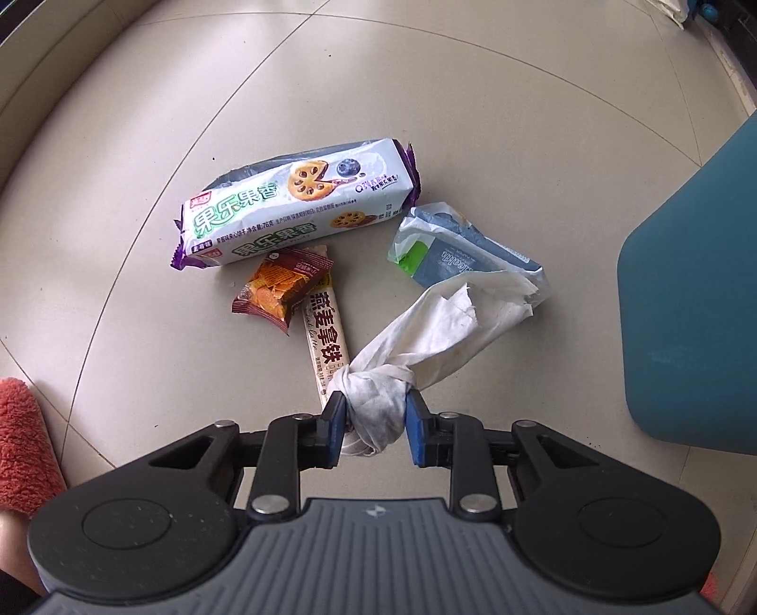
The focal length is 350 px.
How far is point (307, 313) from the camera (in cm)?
24.4
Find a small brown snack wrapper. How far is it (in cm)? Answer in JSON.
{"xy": [279, 289], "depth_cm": 22.8}
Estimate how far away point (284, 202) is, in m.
0.219
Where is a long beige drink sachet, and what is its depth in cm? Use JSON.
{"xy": [327, 336], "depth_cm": 24.1}
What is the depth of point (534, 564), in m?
0.041
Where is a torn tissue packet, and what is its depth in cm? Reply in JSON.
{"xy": [454, 256], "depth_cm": 22.7}
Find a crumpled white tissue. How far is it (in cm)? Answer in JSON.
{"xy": [426, 341], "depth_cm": 15.8}
